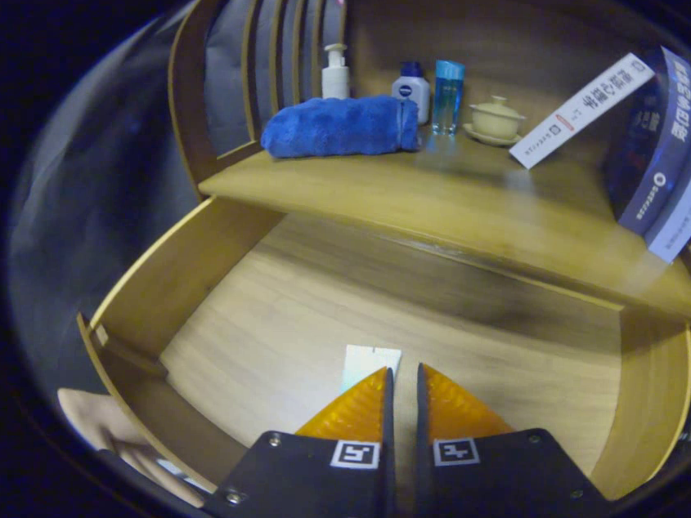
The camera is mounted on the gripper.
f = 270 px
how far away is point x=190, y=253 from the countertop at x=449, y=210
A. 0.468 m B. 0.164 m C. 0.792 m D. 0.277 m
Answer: D
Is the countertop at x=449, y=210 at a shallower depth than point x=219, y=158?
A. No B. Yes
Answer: B
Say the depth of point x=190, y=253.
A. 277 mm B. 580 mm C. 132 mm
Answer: A
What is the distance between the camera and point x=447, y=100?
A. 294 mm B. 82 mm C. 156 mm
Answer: A
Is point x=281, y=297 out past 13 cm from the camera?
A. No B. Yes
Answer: B
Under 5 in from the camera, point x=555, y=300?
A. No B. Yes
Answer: A
